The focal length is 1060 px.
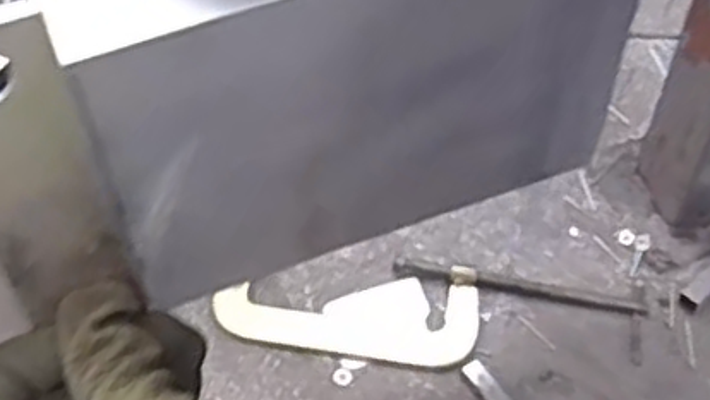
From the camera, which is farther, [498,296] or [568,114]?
[498,296]

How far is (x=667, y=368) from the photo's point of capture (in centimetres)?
95.5

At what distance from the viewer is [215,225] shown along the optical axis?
39.0 centimetres

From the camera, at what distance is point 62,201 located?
321 mm

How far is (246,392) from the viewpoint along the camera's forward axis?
3.081 feet

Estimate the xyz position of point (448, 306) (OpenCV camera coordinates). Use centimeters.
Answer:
(8.5, 9.7, 98.0)

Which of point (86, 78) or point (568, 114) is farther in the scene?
point (568, 114)

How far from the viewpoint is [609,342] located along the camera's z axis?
96.9 centimetres

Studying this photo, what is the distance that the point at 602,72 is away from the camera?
407mm

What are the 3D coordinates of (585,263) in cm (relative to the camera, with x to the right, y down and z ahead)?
(21.6, 6.0, 100.9)

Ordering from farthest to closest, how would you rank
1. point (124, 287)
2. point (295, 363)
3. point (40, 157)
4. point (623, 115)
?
point (623, 115)
point (295, 363)
point (124, 287)
point (40, 157)

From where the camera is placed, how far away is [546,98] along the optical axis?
407 millimetres

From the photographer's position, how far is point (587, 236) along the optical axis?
3.363 ft

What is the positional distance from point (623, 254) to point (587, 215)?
2.05 inches

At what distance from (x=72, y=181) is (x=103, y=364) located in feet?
0.202

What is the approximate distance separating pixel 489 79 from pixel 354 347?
1.986ft

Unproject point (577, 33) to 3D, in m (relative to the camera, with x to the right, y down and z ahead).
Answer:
(0.079, -0.059, 0.382)

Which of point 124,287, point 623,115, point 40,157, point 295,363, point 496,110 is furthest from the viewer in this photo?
point 623,115

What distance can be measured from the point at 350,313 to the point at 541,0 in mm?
641

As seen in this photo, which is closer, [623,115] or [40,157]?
[40,157]

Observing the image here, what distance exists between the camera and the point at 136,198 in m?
0.357

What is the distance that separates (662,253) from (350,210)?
666 millimetres

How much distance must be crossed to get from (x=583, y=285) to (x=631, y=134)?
0.624 ft
